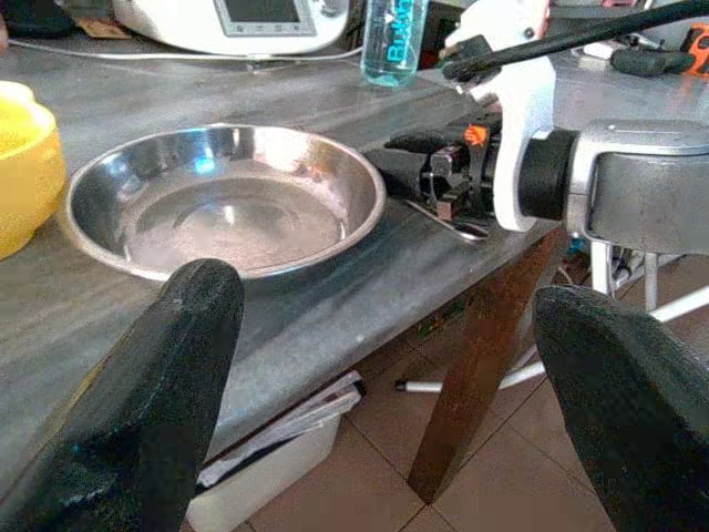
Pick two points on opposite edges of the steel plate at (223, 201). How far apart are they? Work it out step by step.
Actual span ≈ 15.4 cm
Opposite edges: (64, 205), (384, 197)
Span in pixels = sqrt((384 - 64)^2 + (205 - 197)^2) = 320 px
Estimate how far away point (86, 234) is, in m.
0.200
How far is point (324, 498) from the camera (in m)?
0.838
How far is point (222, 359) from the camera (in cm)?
8.8
